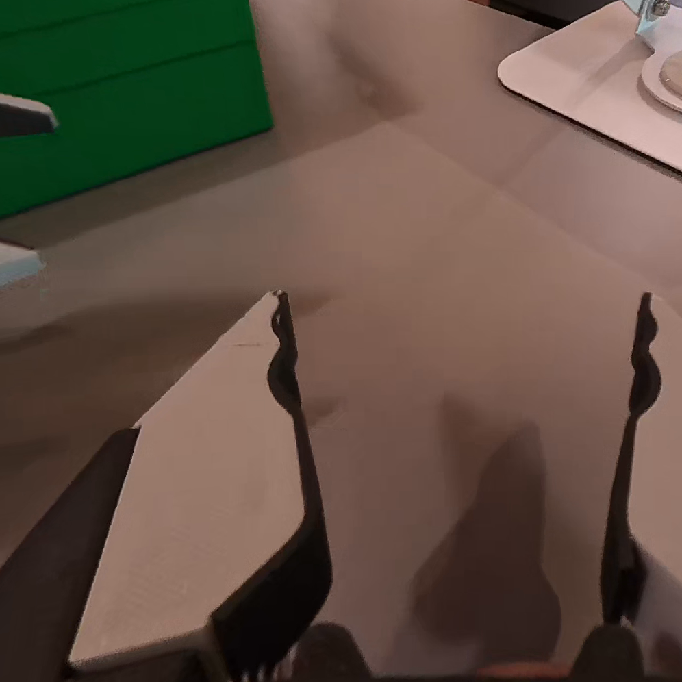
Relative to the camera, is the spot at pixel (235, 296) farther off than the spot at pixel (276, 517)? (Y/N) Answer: Y
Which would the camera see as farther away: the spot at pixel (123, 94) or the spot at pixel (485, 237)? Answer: the spot at pixel (123, 94)
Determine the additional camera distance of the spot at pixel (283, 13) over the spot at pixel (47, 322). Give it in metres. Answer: 0.167 metres
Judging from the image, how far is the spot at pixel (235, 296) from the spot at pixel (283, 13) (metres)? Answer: 0.285 metres
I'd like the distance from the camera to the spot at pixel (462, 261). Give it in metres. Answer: 0.243 metres
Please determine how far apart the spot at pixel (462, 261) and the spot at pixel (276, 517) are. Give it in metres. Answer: 0.187 metres
